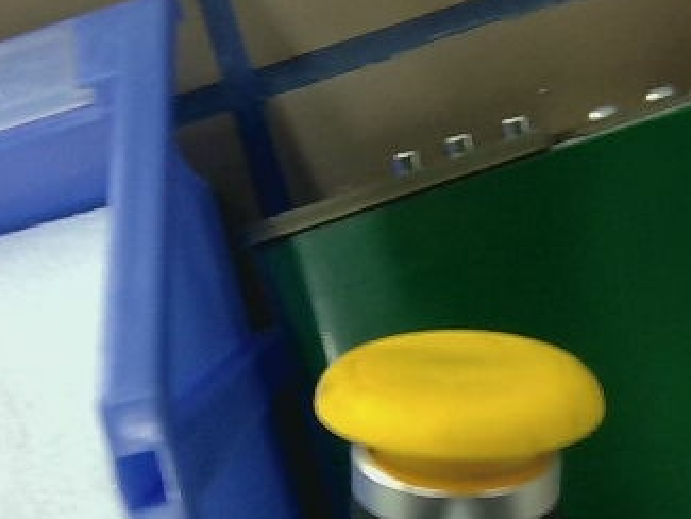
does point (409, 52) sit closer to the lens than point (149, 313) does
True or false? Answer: false
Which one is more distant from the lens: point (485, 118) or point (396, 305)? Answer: point (485, 118)
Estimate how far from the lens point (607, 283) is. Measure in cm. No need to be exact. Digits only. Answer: 22
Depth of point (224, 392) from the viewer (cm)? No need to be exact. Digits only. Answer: 23
